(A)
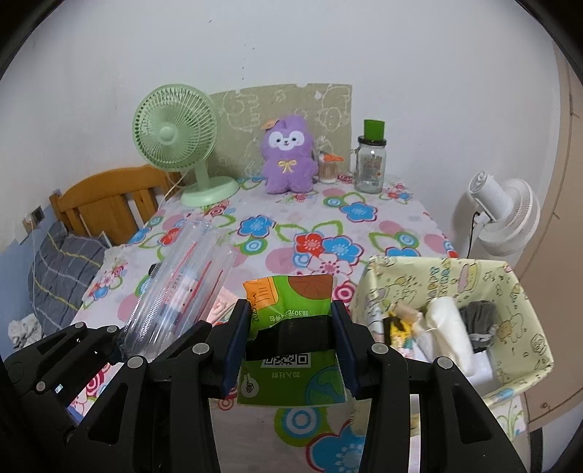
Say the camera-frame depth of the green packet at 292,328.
The green packet at 292,328 appears at a camera distance of 10.3 centimeters.
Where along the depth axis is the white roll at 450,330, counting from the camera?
Relative to the camera, the white roll at 450,330 sits at a depth of 16.4 centimeters.
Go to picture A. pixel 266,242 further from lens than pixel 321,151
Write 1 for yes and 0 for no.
0
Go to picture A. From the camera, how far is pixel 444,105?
Pixel 444,105 is at a depth of 46.1 centimeters.
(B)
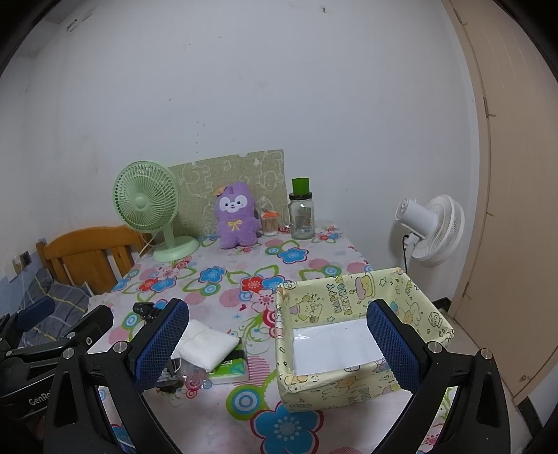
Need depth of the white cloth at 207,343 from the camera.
The camera is separated from the white cloth at 207,343 by 26.3 centimeters.
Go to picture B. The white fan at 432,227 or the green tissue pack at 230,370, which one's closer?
Checking the green tissue pack at 230,370 against the white fan at 432,227, the one with less depth is the green tissue pack.
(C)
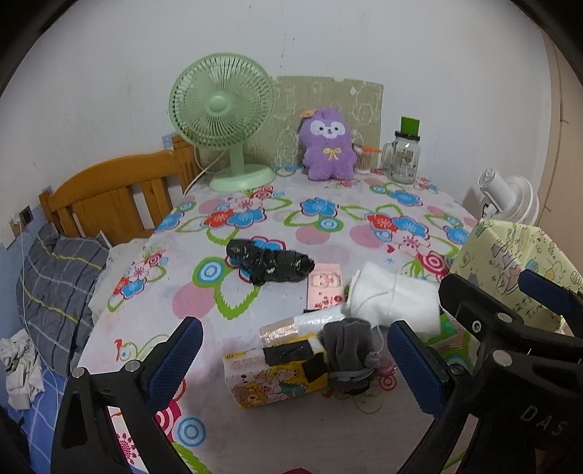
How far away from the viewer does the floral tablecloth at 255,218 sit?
The floral tablecloth at 255,218 is at a depth of 39.0 centimeters.
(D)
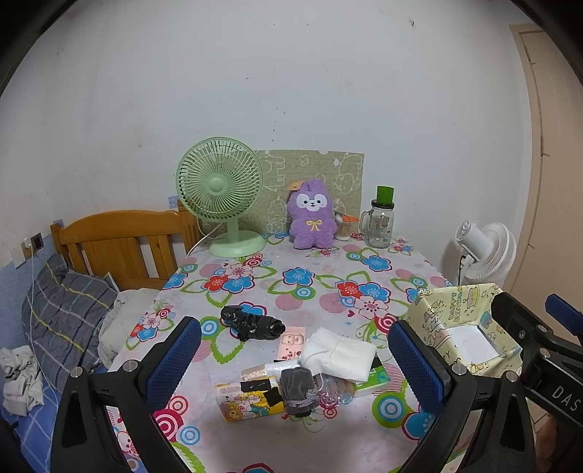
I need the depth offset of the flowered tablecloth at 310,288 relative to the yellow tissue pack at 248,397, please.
The depth of the flowered tablecloth at 310,288 exceeds that of the yellow tissue pack at 248,397 by 27.2 centimeters.
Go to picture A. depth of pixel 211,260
Pixel 211,260 is at a depth of 13.3 centimeters.
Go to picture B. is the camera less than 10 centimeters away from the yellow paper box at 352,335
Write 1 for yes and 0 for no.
0
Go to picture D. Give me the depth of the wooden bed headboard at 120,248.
The distance from the camera to the wooden bed headboard at 120,248 comes out to 73.0 centimeters.
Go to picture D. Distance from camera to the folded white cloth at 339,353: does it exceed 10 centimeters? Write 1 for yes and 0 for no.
1
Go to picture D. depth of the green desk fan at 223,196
Measured from the camera, the green desk fan at 223,196 is 49.5 centimeters away.
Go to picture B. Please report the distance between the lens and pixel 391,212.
Pixel 391,212 is at a depth of 81.0 centimeters.
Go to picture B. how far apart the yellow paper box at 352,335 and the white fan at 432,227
distance from the yellow paper box at 352,335 to the white fan at 432,227 is roughly 58.9 centimeters
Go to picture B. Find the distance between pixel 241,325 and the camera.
Pixel 241,325 lies at roughly 35.6 centimeters from the camera.
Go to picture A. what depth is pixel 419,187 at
Along the camera's viewing axis, pixel 419,187 is 64.8 centimeters out.
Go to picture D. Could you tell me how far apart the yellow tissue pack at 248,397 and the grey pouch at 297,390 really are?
Measured point to point, the yellow tissue pack at 248,397 and the grey pouch at 297,390 are 5.5 centimeters apart.
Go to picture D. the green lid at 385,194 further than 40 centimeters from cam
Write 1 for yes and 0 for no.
1
